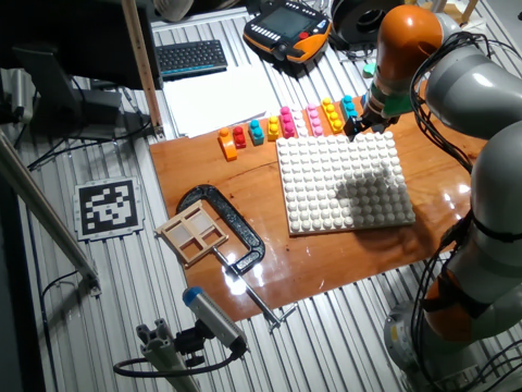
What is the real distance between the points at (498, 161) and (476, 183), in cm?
5.3
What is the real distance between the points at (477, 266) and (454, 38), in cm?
45.5
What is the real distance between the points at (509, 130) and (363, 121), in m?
0.528
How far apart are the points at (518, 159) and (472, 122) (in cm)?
15.7
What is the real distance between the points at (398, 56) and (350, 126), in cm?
29.8
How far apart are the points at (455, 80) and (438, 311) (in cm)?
43.4
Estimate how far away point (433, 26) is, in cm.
95.2
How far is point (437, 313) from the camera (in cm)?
95.3
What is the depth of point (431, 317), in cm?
96.7
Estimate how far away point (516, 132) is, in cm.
72.3
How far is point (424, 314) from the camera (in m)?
0.983
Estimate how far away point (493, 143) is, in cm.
73.2
